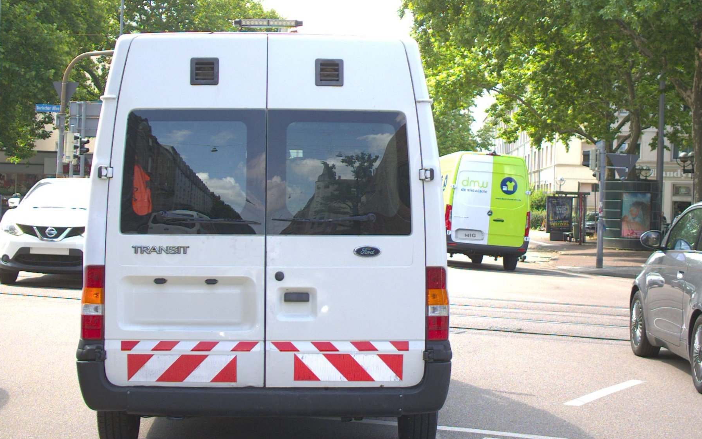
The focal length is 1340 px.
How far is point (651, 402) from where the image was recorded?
9.82 m

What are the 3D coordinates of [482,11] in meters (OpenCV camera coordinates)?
(3.51, -5.48, 35.52)

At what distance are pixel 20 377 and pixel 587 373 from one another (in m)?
4.66

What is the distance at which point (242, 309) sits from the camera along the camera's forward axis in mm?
6793

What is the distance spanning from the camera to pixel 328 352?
22.2 feet

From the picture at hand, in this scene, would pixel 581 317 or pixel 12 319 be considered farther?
pixel 581 317

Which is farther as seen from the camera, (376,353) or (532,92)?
(532,92)

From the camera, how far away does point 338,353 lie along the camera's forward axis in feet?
22.2

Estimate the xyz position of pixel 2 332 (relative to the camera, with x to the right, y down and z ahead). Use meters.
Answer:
(-3.46, 1.12, 13.28)

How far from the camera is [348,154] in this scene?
9.31 m

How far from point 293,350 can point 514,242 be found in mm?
23092

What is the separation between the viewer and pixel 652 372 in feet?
37.5

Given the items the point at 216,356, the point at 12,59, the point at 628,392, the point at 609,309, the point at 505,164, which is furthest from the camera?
the point at 12,59

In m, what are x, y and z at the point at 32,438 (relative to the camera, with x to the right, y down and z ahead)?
(-1.92, 1.31, 8.07)

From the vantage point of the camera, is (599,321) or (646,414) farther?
(599,321)

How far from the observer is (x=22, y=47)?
52.7 metres

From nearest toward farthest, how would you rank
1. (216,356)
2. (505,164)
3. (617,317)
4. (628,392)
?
(216,356)
(628,392)
(617,317)
(505,164)

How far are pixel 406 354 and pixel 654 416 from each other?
3103mm

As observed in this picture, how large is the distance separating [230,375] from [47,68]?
4802cm

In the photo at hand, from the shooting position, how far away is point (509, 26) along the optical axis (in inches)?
1694

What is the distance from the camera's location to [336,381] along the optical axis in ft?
22.3

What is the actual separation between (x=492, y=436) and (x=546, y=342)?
5229 millimetres

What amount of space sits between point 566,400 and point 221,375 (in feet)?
12.5
